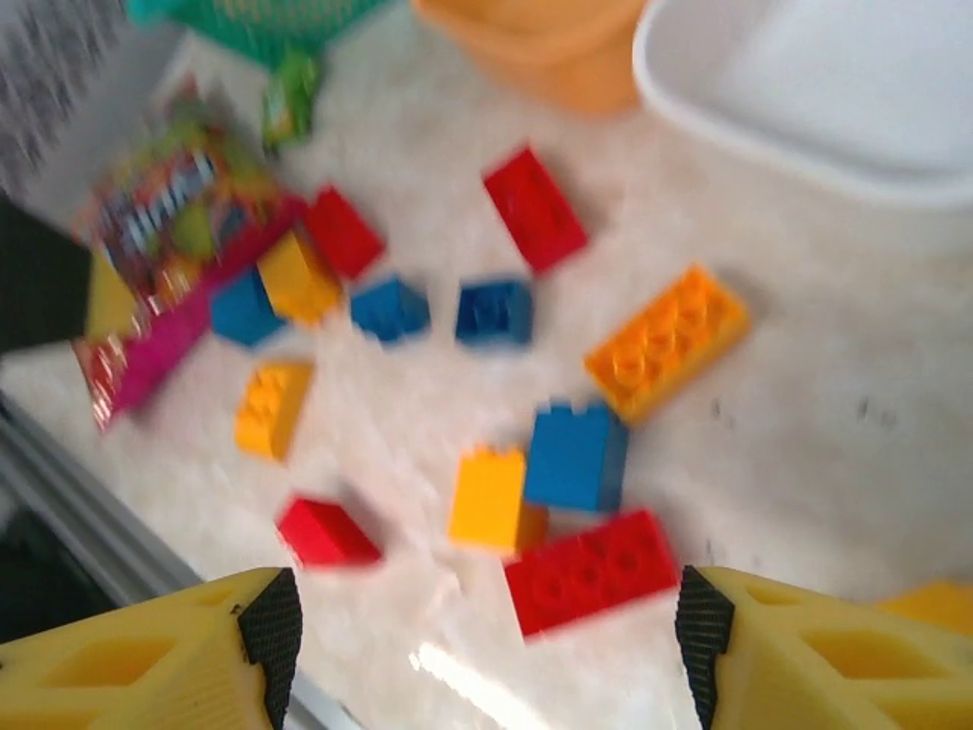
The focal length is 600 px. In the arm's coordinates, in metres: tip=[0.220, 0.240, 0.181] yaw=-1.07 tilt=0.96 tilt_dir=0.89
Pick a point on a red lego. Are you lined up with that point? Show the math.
Red lego: pixel (586, 574)
Where the gripper would land if it went straight down: (696, 614)
Gap right in the picture ≈ -0.035 m
Gap up in the picture ≈ 0.015 m
Picture right, in the arm's axes = (cos(yaw), sin(yaw)) = (cos(-1.07), sin(-1.07)) = (0.480, -0.877)
Picture up, in the arm's axes = (-sin(yaw), cos(yaw)) = (0.877, 0.480)
Move = gap right · picture right + gap up · picture up = -0.035 · (0.480, -0.877) + 0.015 · (0.877, 0.480) = (-0.004, 0.038) m
New position = tip + move = (0.220, 0.240) + (-0.004, 0.038) = (0.216, 0.278) m
Length of the move = √((-0.004)² + 0.038²) = 0.038 m
Lined up (within 0.02 m)? 0.038 ≥ 0.02, so no
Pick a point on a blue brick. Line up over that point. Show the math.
Blue brick: pixel (575, 463)
Where the gripper would land if it went straight down: (696, 614)
Gap right in the picture ≈ -0.032 m
Gap up in the picture ≈ 0.056 m
Picture right, in the arm's axes = (cos(yaw), sin(yaw)) = (cos(-1.07), sin(-1.07)) = (0.480, -0.877)
Picture up, in the arm's axes = (-sin(yaw), cos(yaw)) = (0.877, 0.480)
Move = gap right · picture right + gap up · picture up = -0.032 · (0.480, -0.877) + 0.056 · (0.877, 0.480) = (0.034, 0.055) m
New position = tip + move = (0.220, 0.240) + (0.034, 0.055) = (0.254, 0.295) m
Length of the move = √(0.034² + 0.055²) = 0.065 m
Lined up already (within 0.02 m)? 0.065 ≥ 0.02, so no
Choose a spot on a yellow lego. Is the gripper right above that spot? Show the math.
Yellow lego: pixel (690, 326)
Where the gripper would land if it went straight down: (696, 614)
Gap right in the picture ≈ 0.018 m
Gap up in the picture ≈ 0.108 m
Picture right, in the arm's axes = (cos(yaw), sin(yaw)) = (cos(-1.07), sin(-1.07)) = (0.480, -0.877)
Picture up, in the arm's axes = (-sin(yaw), cos(yaw)) = (0.877, 0.480)
Move = gap right · picture right + gap up · picture up = 0.018 · (0.480, -0.877) + 0.108 · (0.877, 0.480) = (0.103, 0.036) m
New position = tip + move = (0.220, 0.240) + (0.103, 0.036) = (0.323, 0.276) m
Length of the move = √(0.103² + 0.036²) = 0.109 m
Lined up (within 0.02 m)? 0.109 ≥ 0.02, so no
